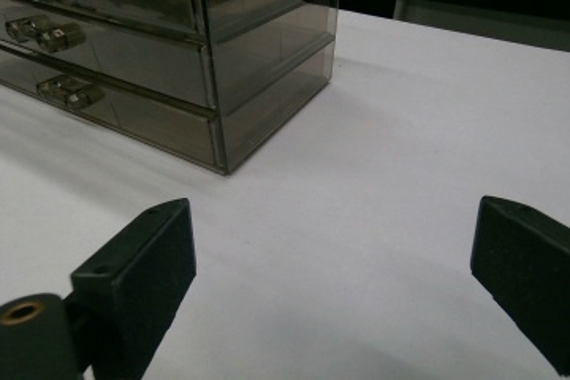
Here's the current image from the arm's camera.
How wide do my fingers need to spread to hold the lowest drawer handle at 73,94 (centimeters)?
1.7 cm.
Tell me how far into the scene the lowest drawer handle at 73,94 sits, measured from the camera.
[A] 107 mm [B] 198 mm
B
